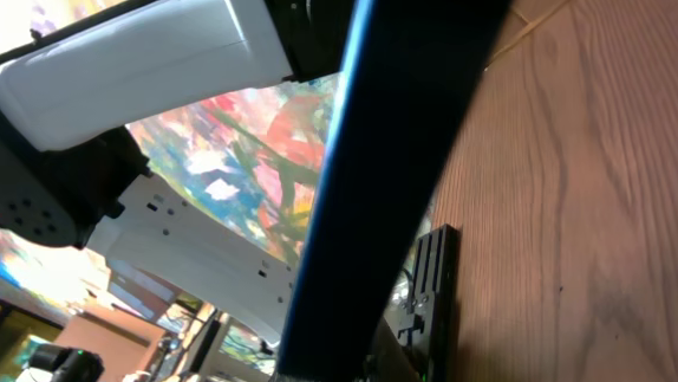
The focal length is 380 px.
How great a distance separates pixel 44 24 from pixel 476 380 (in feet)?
3.820

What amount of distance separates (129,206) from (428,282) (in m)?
0.348

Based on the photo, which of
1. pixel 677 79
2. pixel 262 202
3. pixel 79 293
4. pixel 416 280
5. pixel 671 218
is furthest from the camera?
pixel 79 293

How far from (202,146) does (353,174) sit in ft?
3.623

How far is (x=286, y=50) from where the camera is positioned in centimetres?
18.1

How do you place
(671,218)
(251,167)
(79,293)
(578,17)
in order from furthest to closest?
1. (79,293)
2. (251,167)
3. (578,17)
4. (671,218)

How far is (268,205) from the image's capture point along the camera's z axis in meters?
1.194

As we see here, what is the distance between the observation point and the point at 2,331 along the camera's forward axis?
8.908 feet

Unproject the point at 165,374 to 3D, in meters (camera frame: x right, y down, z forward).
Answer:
(-0.587, 0.621, 1.282)

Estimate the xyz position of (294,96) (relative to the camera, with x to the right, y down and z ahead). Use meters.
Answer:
(-0.103, -0.220, 0.888)

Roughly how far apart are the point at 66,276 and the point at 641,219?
2.529m

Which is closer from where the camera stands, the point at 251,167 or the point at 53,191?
the point at 53,191

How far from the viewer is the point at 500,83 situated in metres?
0.633

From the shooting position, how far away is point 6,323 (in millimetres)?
2741

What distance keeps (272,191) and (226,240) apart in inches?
32.46

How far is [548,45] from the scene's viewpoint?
568 mm

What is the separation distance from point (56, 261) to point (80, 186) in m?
2.195

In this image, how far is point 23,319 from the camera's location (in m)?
2.787

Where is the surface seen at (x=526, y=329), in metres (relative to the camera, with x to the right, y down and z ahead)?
(0.172, 0.127, 0.356)

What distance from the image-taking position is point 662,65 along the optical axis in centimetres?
37.9

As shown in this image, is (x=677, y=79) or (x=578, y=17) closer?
(x=677, y=79)

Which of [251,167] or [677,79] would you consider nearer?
[677,79]

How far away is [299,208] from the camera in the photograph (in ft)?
3.847
